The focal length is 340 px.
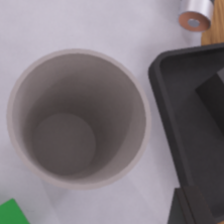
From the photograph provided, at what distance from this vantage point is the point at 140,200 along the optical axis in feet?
0.882

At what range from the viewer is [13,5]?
0.288m

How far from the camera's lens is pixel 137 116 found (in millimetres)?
200

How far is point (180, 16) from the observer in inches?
12.03

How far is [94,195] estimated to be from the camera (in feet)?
0.857

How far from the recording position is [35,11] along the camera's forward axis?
291 millimetres

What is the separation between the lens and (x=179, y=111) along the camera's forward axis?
294 mm

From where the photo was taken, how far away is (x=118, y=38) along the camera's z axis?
0.303m
